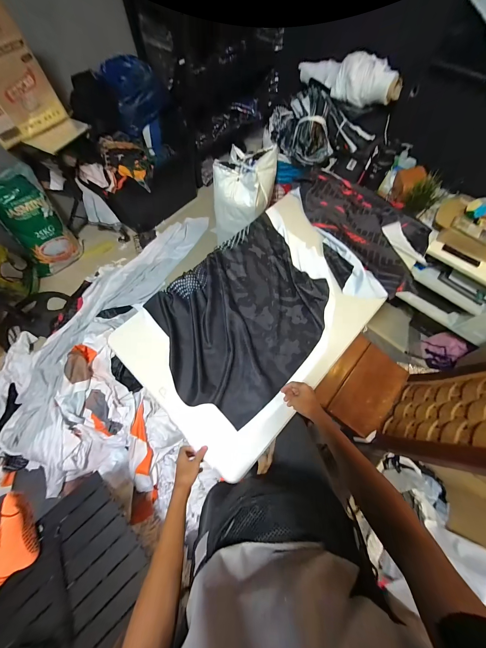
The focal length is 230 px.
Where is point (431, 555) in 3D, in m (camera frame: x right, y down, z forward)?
(0.233, 0.286, 0.285)

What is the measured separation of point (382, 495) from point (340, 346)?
0.44 m

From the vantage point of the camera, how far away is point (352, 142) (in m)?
1.10

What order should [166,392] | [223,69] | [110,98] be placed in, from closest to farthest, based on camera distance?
[166,392] → [110,98] → [223,69]

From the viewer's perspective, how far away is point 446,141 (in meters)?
1.10

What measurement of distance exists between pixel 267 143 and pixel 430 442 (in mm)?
1514

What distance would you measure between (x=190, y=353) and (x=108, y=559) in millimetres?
764

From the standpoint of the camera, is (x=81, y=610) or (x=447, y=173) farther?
(x=447, y=173)

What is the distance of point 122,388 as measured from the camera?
123.6 centimetres

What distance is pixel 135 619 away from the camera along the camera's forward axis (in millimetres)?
331

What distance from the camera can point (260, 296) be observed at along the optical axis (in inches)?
33.00

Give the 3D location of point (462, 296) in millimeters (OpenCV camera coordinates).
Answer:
(1109, -140, 1167)

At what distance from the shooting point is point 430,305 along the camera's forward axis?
1.33 metres

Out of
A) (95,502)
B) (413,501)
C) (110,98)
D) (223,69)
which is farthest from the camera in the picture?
(223,69)

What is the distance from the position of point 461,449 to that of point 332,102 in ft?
4.74

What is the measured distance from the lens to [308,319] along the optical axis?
80.6 cm

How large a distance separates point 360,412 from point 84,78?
229.6 cm

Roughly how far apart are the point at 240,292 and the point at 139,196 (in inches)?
55.67

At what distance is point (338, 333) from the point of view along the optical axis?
771mm

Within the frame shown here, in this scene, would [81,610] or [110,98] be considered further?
[110,98]

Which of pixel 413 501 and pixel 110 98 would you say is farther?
pixel 110 98

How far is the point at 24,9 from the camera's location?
106.6cm

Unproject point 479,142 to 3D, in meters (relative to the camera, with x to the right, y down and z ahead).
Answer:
(1.033, -0.789, 1.005)
